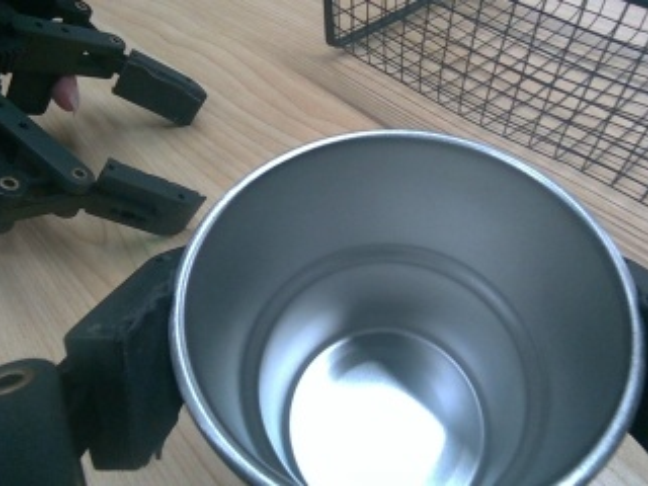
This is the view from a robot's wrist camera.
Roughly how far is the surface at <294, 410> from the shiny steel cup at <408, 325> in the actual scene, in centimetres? They're about 3.7 centimetres apart.
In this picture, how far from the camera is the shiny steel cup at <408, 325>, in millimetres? Maybe 118 millimetres.
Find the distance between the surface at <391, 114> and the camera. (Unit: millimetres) Looks like 237 millimetres.
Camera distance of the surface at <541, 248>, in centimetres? 8.7 centimetres.
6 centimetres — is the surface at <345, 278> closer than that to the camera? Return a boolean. False
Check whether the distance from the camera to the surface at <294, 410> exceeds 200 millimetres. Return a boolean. False
